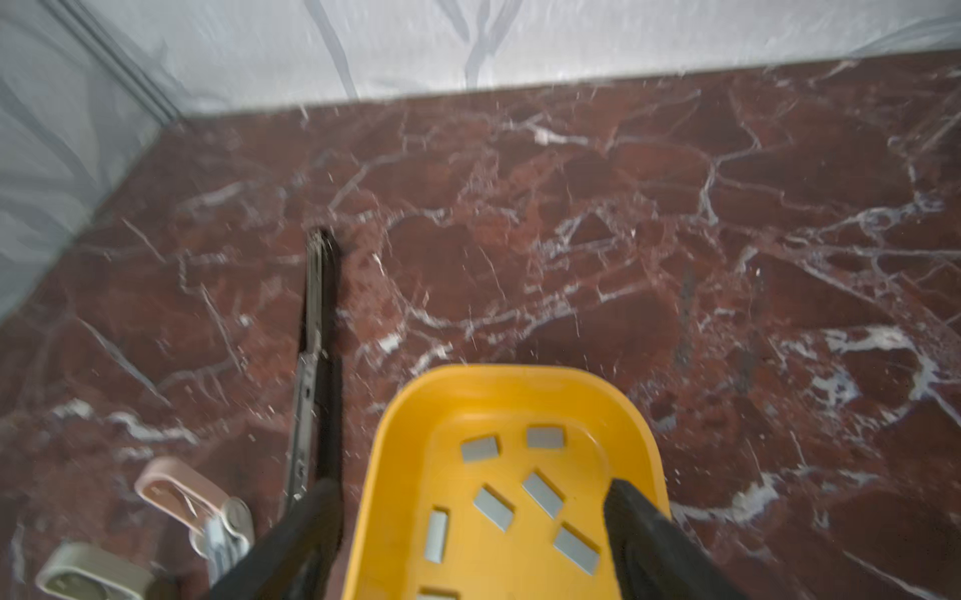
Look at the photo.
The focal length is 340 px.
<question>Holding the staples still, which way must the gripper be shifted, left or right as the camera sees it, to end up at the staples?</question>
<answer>Right.</answer>
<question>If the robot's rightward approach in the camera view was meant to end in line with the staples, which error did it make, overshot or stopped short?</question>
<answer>Stopped short.</answer>
